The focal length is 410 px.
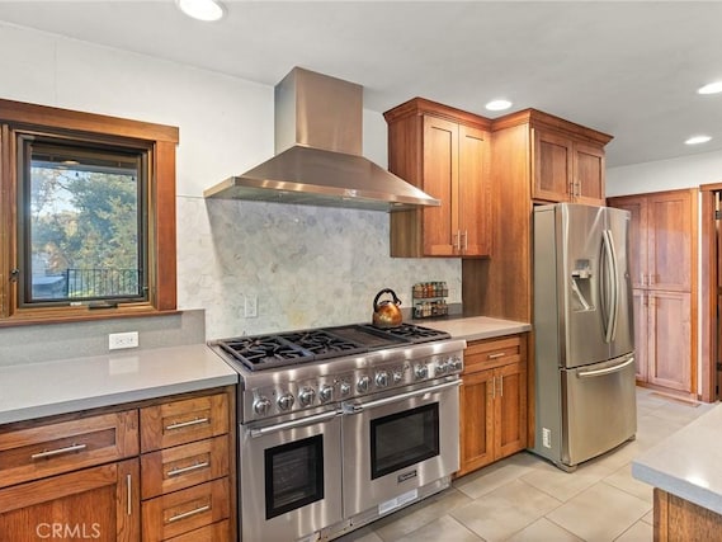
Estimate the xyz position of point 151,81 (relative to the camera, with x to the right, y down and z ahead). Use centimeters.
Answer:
(-109, -99, 213)

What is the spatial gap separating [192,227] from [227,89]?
830 mm

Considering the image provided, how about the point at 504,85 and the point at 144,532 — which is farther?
the point at 504,85

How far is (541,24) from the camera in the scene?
71.1 inches

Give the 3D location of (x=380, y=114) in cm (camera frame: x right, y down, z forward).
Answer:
(14, -111, 288)

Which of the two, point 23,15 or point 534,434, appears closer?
point 23,15

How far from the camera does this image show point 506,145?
9.67 ft

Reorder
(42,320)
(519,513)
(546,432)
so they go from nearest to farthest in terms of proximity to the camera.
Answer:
(42,320), (519,513), (546,432)

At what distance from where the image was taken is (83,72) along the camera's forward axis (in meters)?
1.97

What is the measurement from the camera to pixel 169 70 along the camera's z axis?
2.18 meters

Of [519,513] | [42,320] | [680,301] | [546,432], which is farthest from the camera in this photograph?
[680,301]

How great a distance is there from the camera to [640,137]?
3.45 m

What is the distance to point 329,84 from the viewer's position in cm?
232

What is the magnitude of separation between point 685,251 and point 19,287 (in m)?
5.20

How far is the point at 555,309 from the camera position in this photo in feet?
8.82

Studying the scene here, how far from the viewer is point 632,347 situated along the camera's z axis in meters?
3.03

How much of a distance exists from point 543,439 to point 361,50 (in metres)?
2.69

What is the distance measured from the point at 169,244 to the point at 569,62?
233 centimetres

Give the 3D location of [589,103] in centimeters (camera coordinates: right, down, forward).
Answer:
(153, -112, 270)

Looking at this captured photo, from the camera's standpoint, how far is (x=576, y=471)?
265 centimetres

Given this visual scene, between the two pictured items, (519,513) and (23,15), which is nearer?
(23,15)

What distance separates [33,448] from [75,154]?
4.53 feet

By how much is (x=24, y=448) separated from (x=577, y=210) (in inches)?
120
